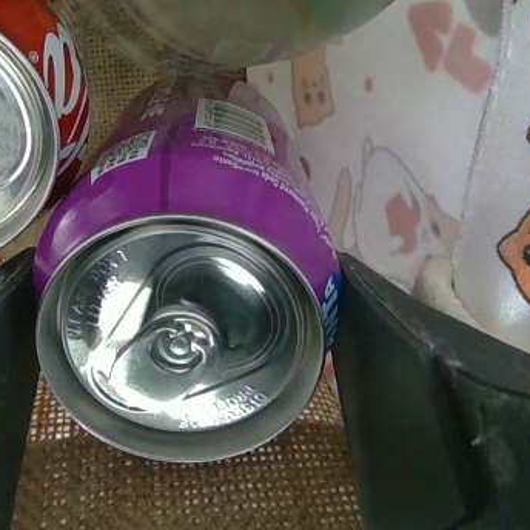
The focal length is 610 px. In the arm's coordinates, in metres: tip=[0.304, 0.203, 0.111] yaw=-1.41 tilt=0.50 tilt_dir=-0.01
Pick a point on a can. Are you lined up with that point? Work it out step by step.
Can: at (188, 270)
Going straight down, the gripper lands at: (186, 264)
Gap right in the picture ≈ -0.002 m
Gap up in the picture ≈ 0.018 m
Picture right, in the arm's axes = (cos(yaw), sin(yaw)) = (cos(-1.41), sin(-1.41)) = (0.160, -0.987)
Picture up, in the arm's axes = (-sin(yaw), cos(yaw)) = (0.987, 0.160)
Move = gap right × picture right + gap up × picture up = -0.002 × (0.160, -0.987) + 0.018 × (0.987, 0.160) = (0.017, 0.005) m
New position = tip + move = (0.304, 0.203) + (0.017, 0.005) = (0.321, 0.208) m
Distance to move = √(0.017² + 0.005²) = 0.018 m
Lined up (within 0.02 m)? 0.018 < 0.02, so yes
